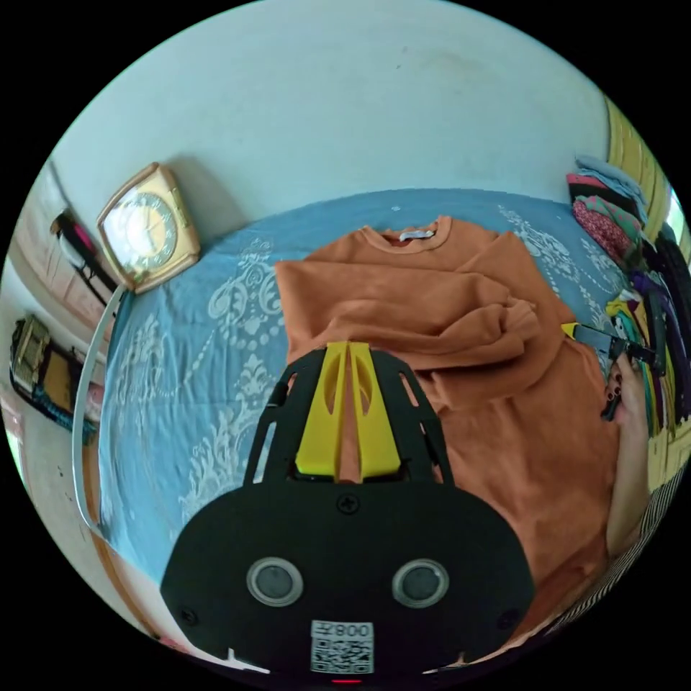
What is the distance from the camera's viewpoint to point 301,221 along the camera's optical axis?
53.5 centimetres

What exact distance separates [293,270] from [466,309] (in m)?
0.343

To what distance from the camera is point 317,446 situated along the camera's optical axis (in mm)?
67

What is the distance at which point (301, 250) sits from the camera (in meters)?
0.470

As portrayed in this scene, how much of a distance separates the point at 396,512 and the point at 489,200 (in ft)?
2.900

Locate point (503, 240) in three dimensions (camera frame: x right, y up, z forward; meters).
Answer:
(0.361, 0.264, 0.346)

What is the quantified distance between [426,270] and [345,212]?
13.46 inches

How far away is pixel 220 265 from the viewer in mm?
514

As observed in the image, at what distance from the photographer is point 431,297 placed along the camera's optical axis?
13.12 inches

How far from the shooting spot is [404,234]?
421mm

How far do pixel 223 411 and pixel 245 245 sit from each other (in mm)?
499

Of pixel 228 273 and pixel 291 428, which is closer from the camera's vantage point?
pixel 291 428

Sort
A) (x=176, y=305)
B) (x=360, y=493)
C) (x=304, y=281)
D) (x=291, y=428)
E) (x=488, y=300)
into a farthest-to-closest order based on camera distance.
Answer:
(x=176, y=305) > (x=304, y=281) > (x=488, y=300) > (x=291, y=428) > (x=360, y=493)

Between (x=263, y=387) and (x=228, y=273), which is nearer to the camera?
(x=263, y=387)

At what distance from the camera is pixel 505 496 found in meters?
0.187

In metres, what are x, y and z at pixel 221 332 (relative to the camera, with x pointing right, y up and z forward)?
(-0.288, 0.046, 0.402)

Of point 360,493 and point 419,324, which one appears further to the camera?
point 419,324

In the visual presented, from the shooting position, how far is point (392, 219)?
18.42 inches

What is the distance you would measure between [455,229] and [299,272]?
0.385 m

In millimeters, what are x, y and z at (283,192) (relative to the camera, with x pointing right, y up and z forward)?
(-223, 542, 535)

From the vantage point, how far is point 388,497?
0.048m

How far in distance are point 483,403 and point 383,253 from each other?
0.348 m

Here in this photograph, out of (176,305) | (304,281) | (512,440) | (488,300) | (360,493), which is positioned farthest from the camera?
(176,305)
